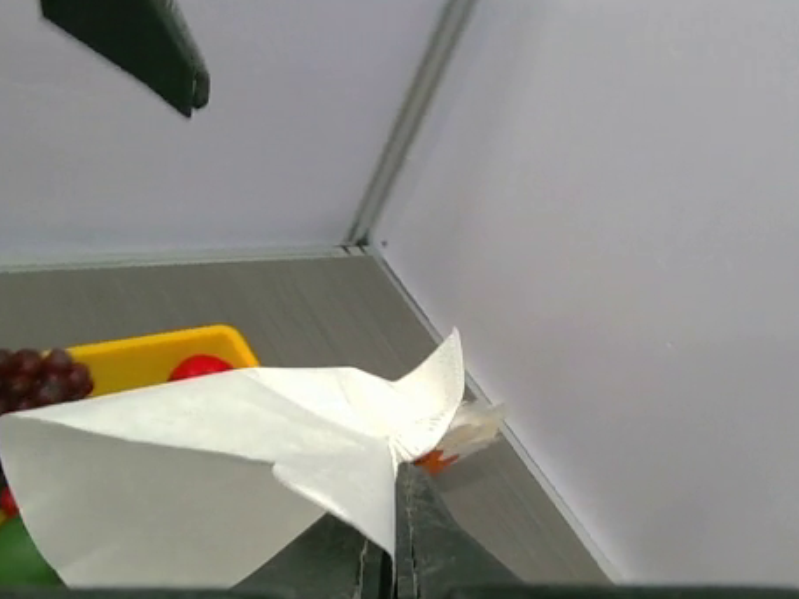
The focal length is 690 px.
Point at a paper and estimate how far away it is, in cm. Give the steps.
Position in the image: (181, 482)
Edge pixels: (23, 518), (442, 437)
Span in pixels = √((442 - 23)² + (518 - 437)²) = 427 px
Physical span ≈ 9.0 cm
Depth = focal length × physical span / span in pixels = 690 × 9.0 / 427 = 14.5 cm
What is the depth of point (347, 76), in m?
0.868
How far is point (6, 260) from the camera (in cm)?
77.8
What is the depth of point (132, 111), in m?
0.759
